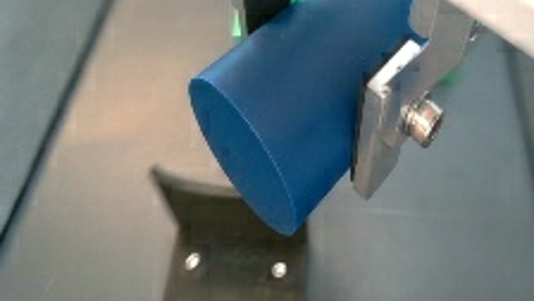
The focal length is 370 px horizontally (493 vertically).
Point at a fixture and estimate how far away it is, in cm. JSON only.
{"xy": [230, 287], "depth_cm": 31.4}
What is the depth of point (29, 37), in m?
0.405
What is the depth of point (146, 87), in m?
0.421
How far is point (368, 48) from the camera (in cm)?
12.7
